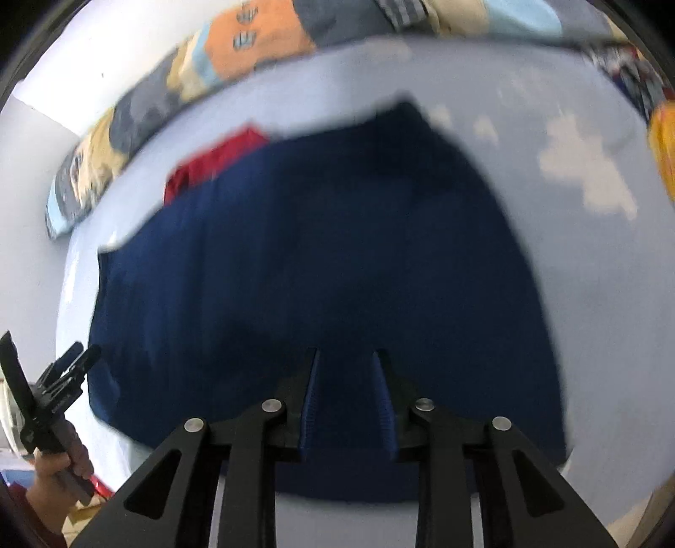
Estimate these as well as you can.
Q: what depth is the surface at <474, 327> at
I need it in inches. A rough figure will do. Spell it out.
A: Five inches.
Q: Compared with the surface at <303, 157>, is the surface at <525, 194> closer to the camera? Answer yes or no.
A: Yes.
Q: Which lies at a shorter distance from the camera: the surface at <413, 231> or the surface at <382, 71>?
A: The surface at <413, 231>.
Q: Tell me the distance from the viewpoint to the surface at <370, 294>. I need it in inches. A rough figure will do. Spell it out.
A: Five inches.
Q: The surface at <474, 327> to the surface at <382, 71>, how far? I need it in inches. A rough figure will do. Spell it out.
A: Ten inches.
